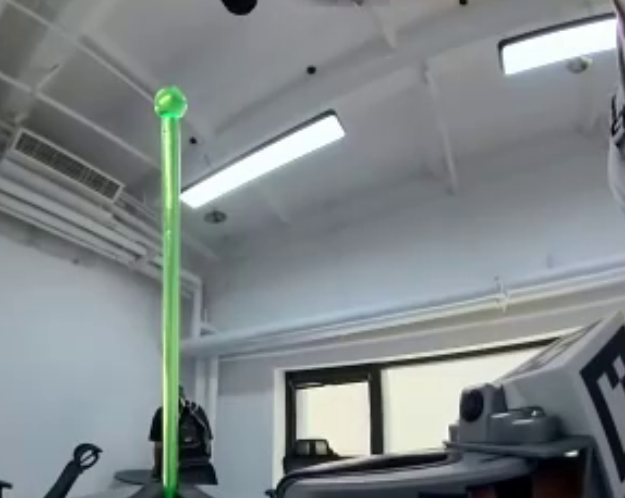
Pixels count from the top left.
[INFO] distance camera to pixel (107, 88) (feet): 6
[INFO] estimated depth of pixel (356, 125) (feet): 9
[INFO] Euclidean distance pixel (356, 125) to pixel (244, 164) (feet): 3
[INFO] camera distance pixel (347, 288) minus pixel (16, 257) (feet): 4
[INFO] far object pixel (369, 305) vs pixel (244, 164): pixel (369, 305)
